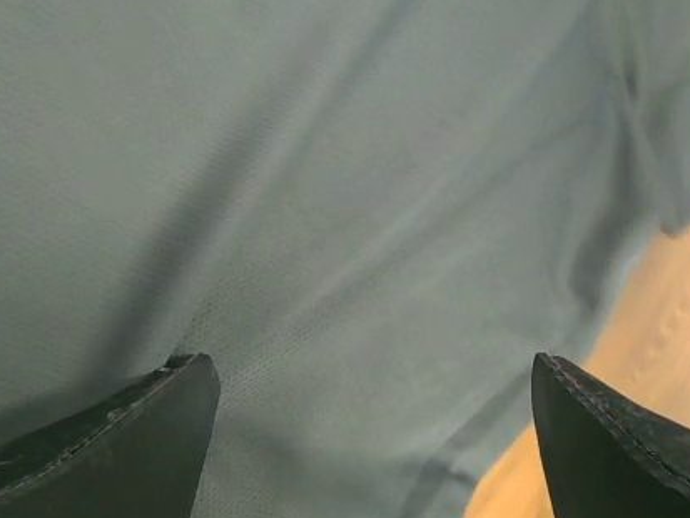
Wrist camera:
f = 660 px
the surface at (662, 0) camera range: 32 centimeters
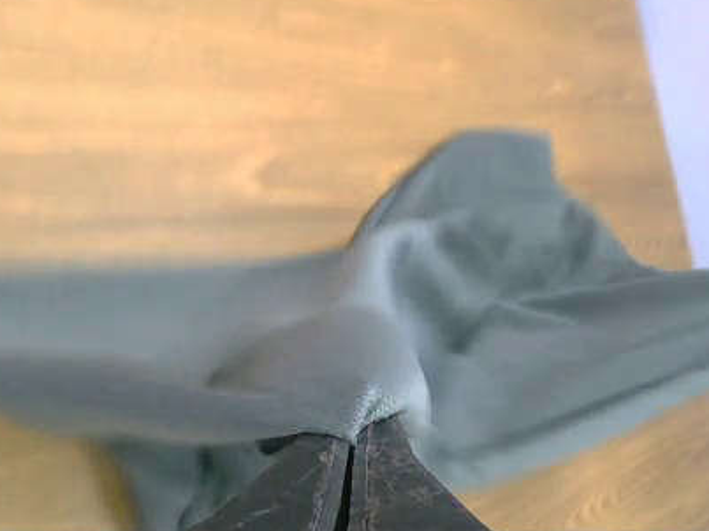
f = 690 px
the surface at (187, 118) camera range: 39 centimeters
